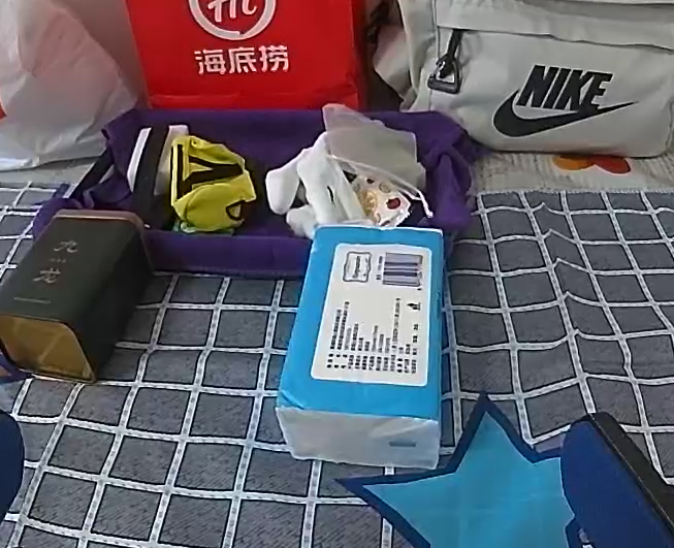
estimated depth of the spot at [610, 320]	0.44 meters.
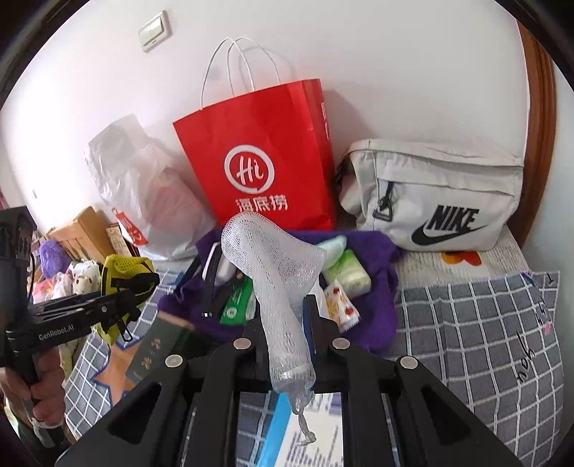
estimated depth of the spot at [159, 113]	0.39 meters.
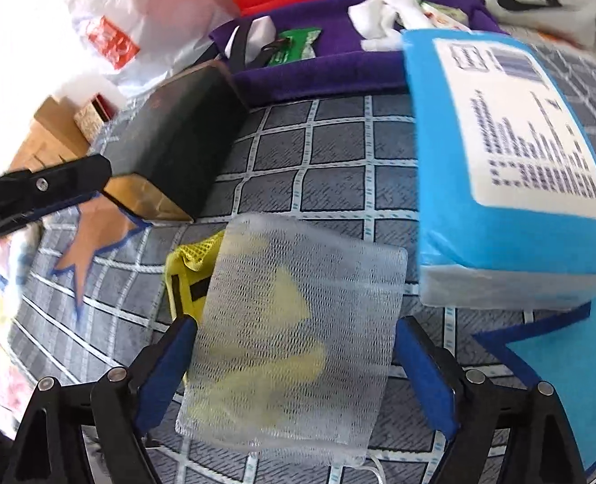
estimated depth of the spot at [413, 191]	0.14 meters.
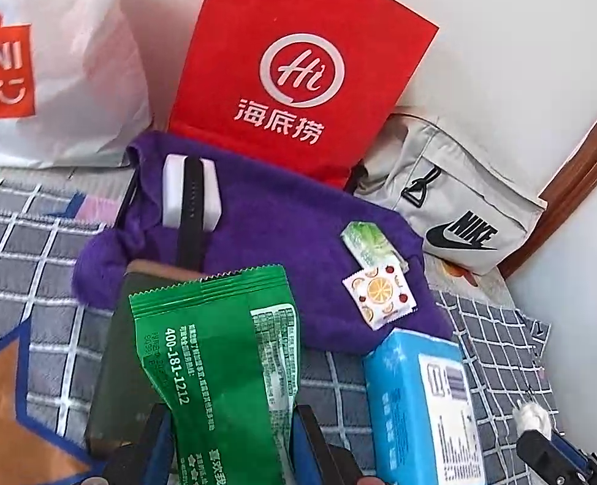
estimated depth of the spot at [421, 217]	0.50 meters.
